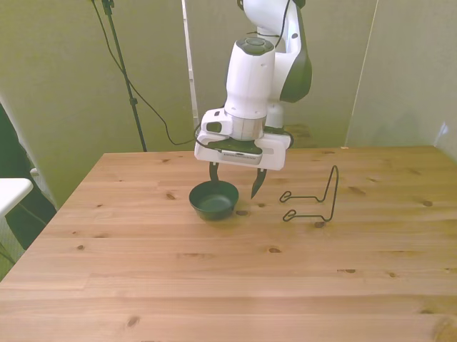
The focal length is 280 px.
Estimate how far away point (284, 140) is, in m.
0.59
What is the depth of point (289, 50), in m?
0.63
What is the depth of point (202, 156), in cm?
61.8
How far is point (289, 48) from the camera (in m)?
0.63
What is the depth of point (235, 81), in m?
0.50
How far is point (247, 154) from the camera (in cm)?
60.4
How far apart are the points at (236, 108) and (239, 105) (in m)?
0.009
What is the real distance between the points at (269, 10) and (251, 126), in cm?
31.0
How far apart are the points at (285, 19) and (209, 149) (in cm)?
34.6
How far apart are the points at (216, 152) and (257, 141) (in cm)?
9.1
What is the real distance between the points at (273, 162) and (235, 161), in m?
0.08
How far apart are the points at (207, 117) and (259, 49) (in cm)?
16.7
